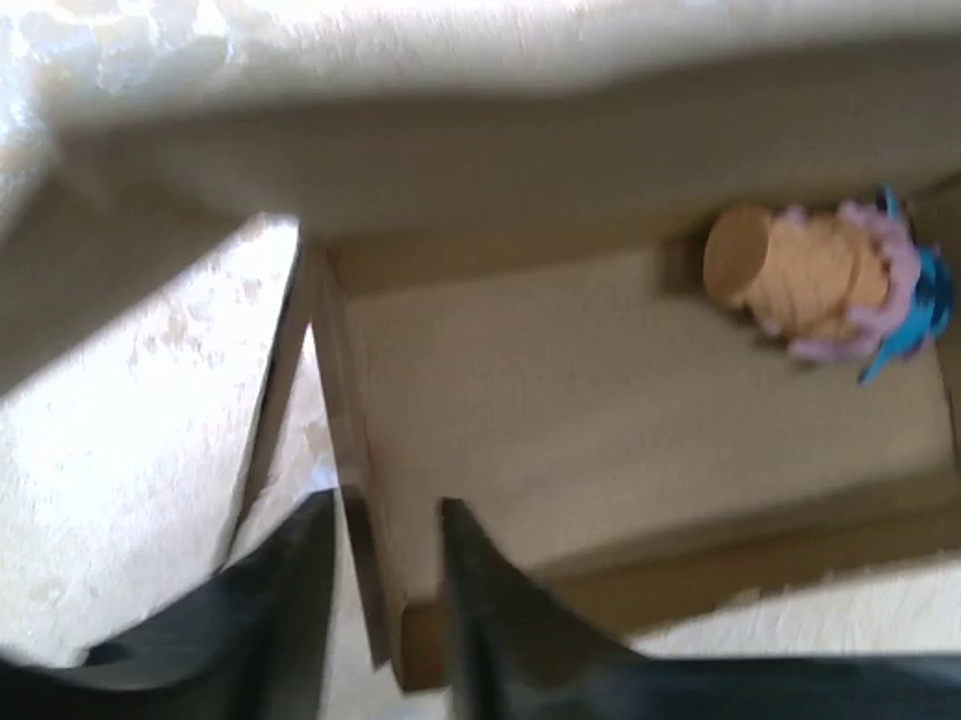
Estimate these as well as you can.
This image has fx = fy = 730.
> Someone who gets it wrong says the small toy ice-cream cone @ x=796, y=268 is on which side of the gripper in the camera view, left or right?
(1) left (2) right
1
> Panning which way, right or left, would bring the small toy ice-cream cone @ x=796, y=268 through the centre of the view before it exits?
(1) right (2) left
1
